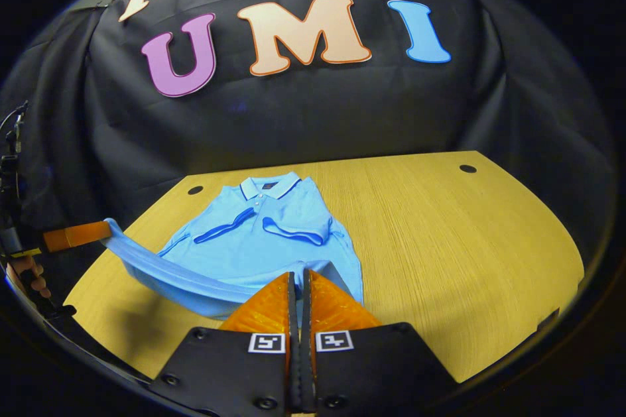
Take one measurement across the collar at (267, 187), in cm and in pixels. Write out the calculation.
Actual size ≈ 15.0 cm
Edges: (241, 191), (296, 183)
Size in pixels = √((296 − 241)² + (191 − 183)²) = 56 px
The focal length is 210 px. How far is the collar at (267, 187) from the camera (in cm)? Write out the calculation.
Distance from the camera = focal length × actual size ÷ size in pixels = 210 × 15.0 ÷ 56 = 56.2 cm
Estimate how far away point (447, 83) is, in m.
0.483
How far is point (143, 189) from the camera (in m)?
0.696
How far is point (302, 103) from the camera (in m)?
0.570
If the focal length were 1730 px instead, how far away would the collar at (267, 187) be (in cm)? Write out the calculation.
Distance from the camera = focal length × actual size ÷ size in pixels = 1730 × 15.0 ÷ 56 = 463.4 cm
